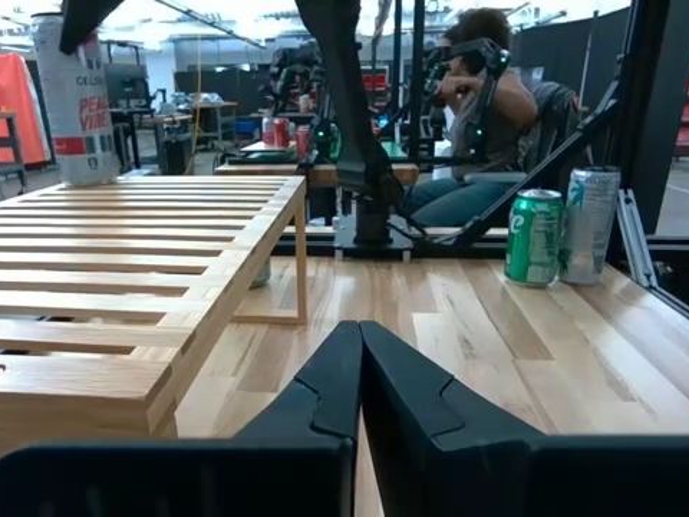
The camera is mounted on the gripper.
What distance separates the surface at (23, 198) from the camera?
approx. 38.6 centimetres
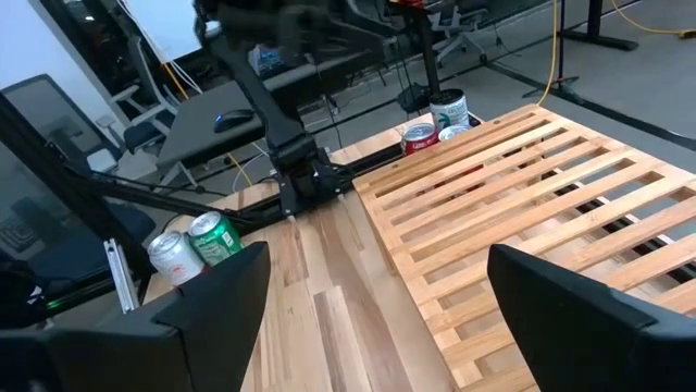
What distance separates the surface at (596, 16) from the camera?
approx. 273.0 centimetres
